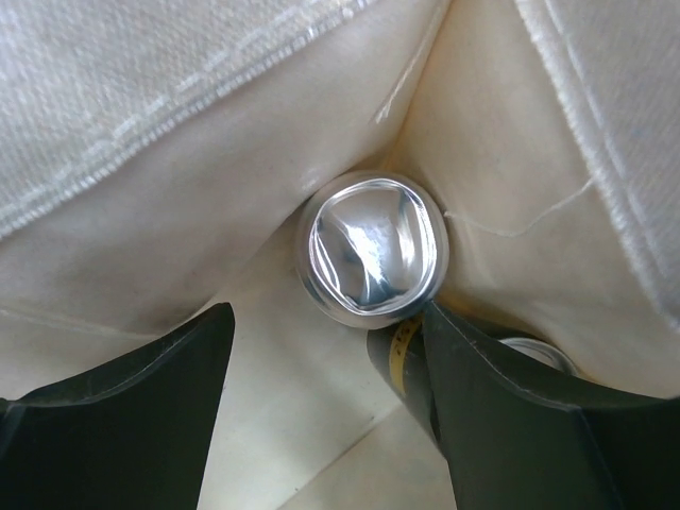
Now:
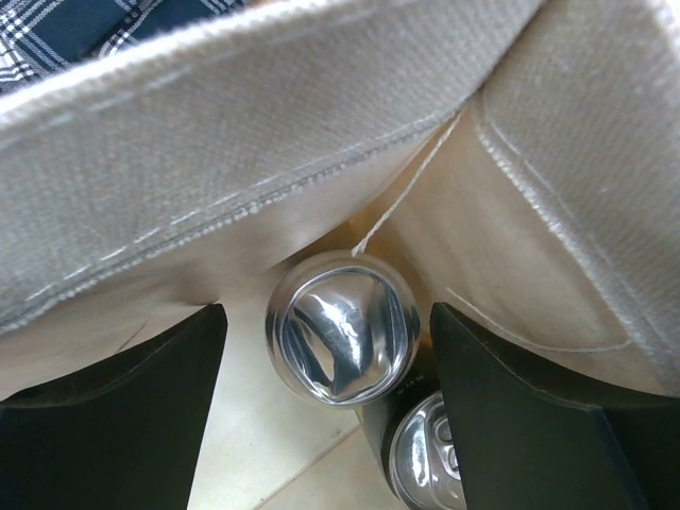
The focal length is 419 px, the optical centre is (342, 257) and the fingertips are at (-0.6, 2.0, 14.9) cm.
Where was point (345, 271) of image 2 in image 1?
[370, 185]
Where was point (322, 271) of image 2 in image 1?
[347, 185]
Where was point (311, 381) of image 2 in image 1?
[343, 296]
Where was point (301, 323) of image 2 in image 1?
[329, 236]
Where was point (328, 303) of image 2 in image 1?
[355, 213]
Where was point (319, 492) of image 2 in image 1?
[356, 476]
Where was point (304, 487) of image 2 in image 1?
[341, 472]
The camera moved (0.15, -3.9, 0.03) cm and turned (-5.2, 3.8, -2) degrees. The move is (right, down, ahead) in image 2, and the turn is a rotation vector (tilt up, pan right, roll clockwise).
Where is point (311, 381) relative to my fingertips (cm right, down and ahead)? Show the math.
Match in image 1: (343, 296)
Lens distortion: small
Corrected for the turn = (343, 296) rotated by (5.2, -3.8, 2) degrees = (315, 257)
Shift in y = 257 - 381 = -124 px
Pixels from centre = 257 - 257 = 0 px
Depth = (focal length · move down - pixels from centre · move ahead) / shift = (419 · (-3.9) - 0 · 0.03) / (-124) = (-1634.1 - 0) / (-124) = -1634.1 / (-124) = 13.2 cm
Right of the camera = (x - centre x) · depth / focal length = (311 - 342) · 13.2 / 419 = -1.0 cm
Down from the camera = (y - centre y) · depth / focal length = (381 - 257) · 13.2 / 419 = 3.9 cm
Offset = (right, down, depth) - fingertips = (-1.0, 3.9, 13.2) - (-0.6, 2.0, 14.9) = (-0.4, 1.9, -1.7) cm
Between the fingers? maybe
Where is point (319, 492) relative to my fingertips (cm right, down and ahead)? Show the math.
Match in image 1: (356, 476)
Lens distortion: small
Corrected for the turn = (356, 476) rotated by (5.2, -3.8, 2) degrees = (321, 430)
Shift in y = 430 - 492 = -62 px
Pixels from centre = 430 - 257 = 173 px
Depth = (focal length · move down - pixels from centre · move ahead) / shift = (419 · (-3.9) - 173 · 0.03) / (-62) = (-1634.1 - 5.19) / (-62) = -1639.29 / (-62) = 26.4 cm
Right of the camera ≈ -1.5 cm
Down from the camera ≈ 15.0 cm
Offset = (right, down, depth) - fingertips = (-1.5, 15.0, 26.4) - (-0.6, 2.0, 14.9) = (-0.9, 13.0, 11.5) cm
Between the fingers? no
